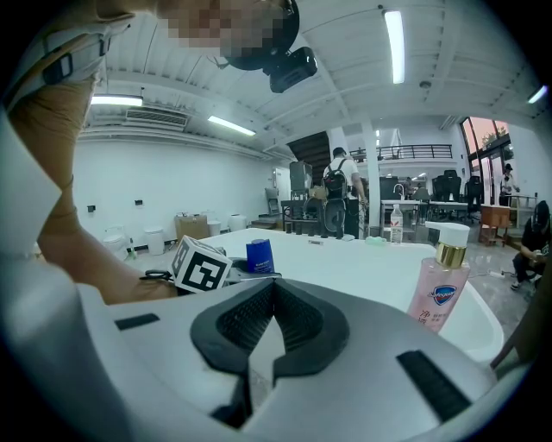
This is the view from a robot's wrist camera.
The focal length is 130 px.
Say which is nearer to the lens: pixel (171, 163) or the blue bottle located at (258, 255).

The blue bottle located at (258, 255) is the nearer one.

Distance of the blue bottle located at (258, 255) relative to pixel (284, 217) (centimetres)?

That's roughly 290.6 centimetres.

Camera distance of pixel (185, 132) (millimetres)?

Looks like 2635 millimetres.

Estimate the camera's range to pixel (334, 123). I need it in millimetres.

2429 millimetres from the camera.

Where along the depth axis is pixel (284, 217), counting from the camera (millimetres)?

Roughly 3150 millimetres from the viewpoint.

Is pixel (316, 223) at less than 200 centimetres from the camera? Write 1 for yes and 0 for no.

0

